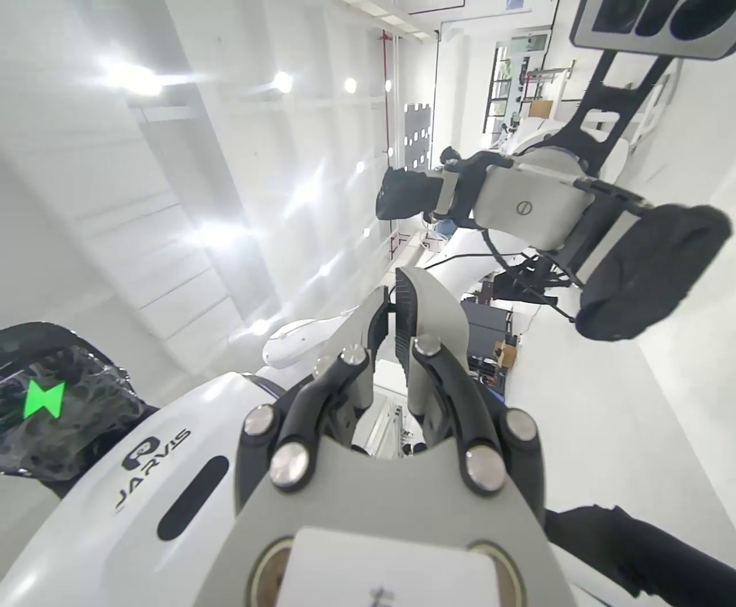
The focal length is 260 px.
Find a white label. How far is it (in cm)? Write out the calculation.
Position in the image: (333, 568)
Opposite edges: (287, 567), (494, 567)
Apparent size = 494 - 287 = 207 px
Actual size ≈ 3.9 cm
Depth = focal length × actual size / apparent size = 260 × 3.9 / 207 = 4.9 cm
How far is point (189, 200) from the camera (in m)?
3.629
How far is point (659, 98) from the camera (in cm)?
174.3
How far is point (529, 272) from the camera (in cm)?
235.6
